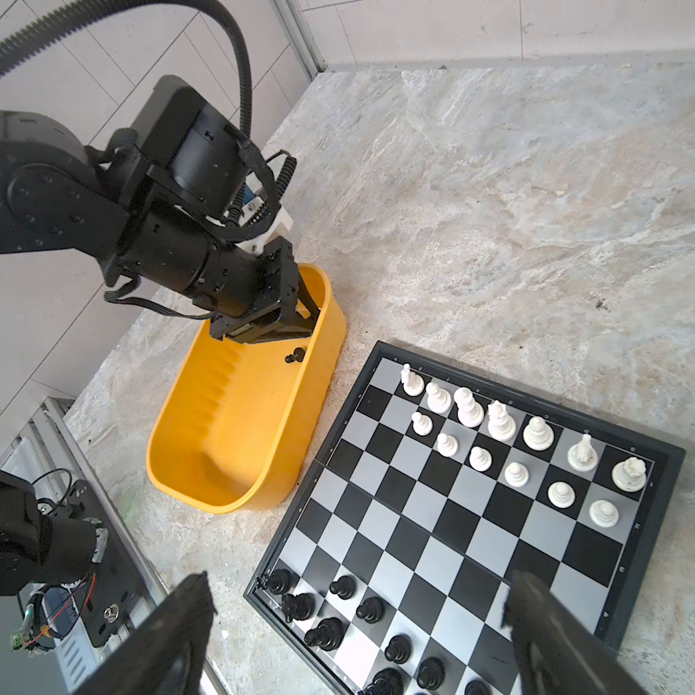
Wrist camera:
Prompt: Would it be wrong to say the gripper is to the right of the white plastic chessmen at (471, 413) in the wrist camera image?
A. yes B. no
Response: A. yes

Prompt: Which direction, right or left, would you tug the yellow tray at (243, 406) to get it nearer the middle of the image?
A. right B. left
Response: A. right

